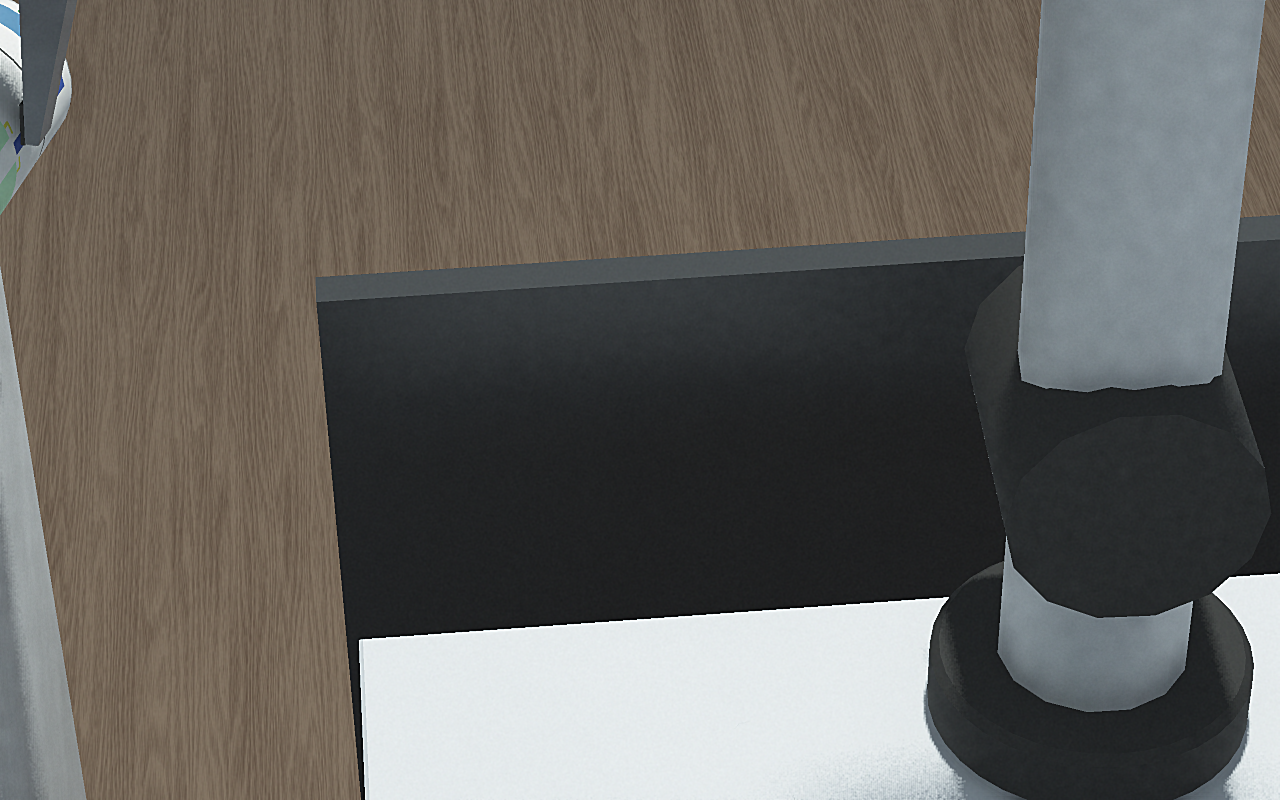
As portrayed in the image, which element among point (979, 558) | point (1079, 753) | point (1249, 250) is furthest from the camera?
point (979, 558)

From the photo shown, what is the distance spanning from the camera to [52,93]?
125.0cm

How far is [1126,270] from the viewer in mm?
1298

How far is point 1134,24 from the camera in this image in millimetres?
1230

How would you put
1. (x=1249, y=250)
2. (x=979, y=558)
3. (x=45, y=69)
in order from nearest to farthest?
(x=45, y=69), (x=1249, y=250), (x=979, y=558)

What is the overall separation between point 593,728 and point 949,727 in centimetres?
15.9

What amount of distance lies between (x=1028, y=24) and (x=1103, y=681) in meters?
1.979

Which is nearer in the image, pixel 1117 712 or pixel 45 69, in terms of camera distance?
pixel 45 69

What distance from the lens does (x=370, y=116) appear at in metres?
3.222

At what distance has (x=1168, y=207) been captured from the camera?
128.0cm

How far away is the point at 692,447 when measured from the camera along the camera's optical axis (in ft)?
5.402

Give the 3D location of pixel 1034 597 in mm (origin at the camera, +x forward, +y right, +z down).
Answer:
(1422, 169, 84)

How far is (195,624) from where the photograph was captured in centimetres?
264.9

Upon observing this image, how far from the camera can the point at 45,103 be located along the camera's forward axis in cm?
124.6

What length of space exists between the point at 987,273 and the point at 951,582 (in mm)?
197

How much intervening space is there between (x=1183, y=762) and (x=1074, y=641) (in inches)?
2.85

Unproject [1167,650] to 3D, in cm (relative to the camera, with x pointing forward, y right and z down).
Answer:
(143.5, 22.7, 10.8)

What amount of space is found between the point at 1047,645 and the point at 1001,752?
0.051m

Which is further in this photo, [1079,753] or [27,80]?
[1079,753]

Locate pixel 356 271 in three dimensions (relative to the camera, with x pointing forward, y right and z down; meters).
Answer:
(3.022, -0.257, -0.117)

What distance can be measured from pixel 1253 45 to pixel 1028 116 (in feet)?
6.424

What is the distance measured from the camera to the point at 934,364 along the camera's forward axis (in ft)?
5.343
